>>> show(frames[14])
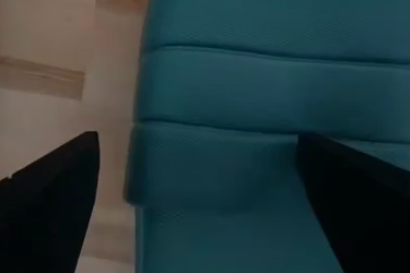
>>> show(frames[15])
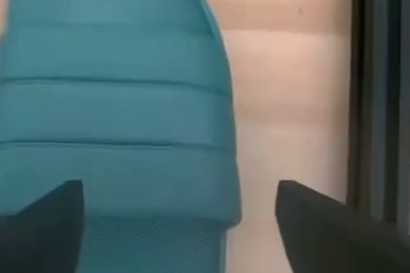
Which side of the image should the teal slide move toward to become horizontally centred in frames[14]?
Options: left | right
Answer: left
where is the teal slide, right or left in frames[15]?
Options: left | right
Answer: left
